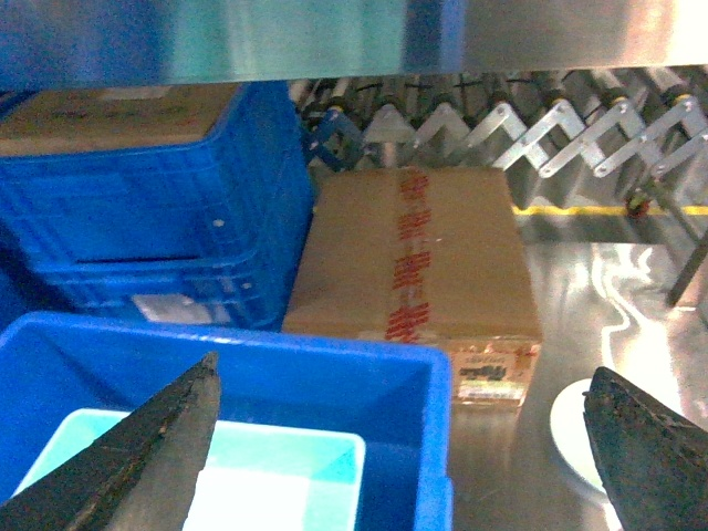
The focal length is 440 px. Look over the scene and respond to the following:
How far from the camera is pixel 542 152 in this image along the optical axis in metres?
0.967

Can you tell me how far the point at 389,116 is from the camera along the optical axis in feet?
3.092

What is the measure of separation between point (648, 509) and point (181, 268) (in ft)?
1.954

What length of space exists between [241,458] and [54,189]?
1.248 ft

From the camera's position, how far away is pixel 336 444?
43.2 centimetres

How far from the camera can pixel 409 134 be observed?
961 mm

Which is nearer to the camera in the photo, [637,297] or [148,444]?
[148,444]

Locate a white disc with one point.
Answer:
[576, 431]

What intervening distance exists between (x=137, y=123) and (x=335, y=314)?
0.374 meters

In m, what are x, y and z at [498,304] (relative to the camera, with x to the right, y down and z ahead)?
(0.209, 0.046, 0.675)

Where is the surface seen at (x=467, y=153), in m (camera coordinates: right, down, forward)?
(0.236, -0.271, 0.984)

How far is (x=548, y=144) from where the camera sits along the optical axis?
3.172ft

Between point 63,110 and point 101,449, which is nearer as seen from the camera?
point 101,449

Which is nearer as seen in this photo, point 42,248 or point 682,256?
point 42,248

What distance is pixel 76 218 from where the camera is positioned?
560mm

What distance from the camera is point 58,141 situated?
524 mm

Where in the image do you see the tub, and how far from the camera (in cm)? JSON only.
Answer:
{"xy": [277, 464], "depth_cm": 48.5}

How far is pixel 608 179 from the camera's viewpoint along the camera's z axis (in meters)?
0.923

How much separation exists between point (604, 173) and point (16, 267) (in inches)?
42.16
